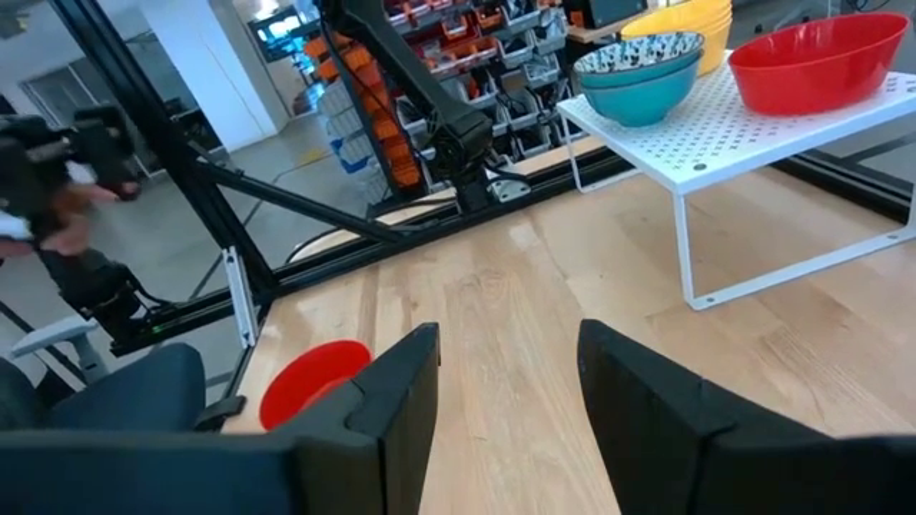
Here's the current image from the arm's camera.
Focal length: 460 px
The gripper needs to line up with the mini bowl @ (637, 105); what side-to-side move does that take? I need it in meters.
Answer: right: 0.156
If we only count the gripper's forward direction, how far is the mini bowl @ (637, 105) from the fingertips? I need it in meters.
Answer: 0.364
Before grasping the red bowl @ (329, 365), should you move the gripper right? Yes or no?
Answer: No
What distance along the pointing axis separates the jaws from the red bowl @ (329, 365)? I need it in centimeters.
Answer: 33.3
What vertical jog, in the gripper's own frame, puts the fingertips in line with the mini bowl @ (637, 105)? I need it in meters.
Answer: up: 0.040
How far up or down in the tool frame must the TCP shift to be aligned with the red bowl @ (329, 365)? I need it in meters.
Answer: down: 0.226
